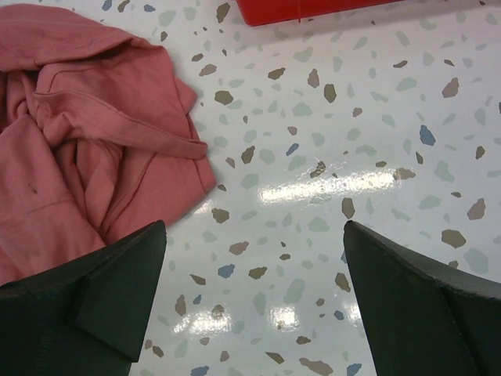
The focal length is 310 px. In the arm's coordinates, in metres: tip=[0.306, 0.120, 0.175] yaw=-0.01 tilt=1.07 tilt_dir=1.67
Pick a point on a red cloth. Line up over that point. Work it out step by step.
Red cloth: at (103, 158)
Spot straight below the gripper: (285, 240)
Offset right in the picture ≈ -0.181 m
Offset up in the picture ≈ 0.081 m
Picture right, in the arm's axes = (cos(yaw), sin(yaw)) = (cos(-0.01), sin(-0.01)) = (1.000, -0.010)
Picture up, in the arm's axes = (-sin(yaw), cos(yaw)) = (0.010, 1.000)
Move = offset right × picture right + offset up × picture up = -0.181 × (1.000, -0.010) + 0.081 × (0.010, 1.000) = (-0.180, 0.083) m
Goal = tip + move = (0.306, 0.120) + (-0.180, 0.083) = (0.126, 0.203) m
Distance to move = √((-0.180)² + 0.083²) = 0.198 m
Lined up already (within 0.02 m)? 0.198 ≥ 0.02, so no
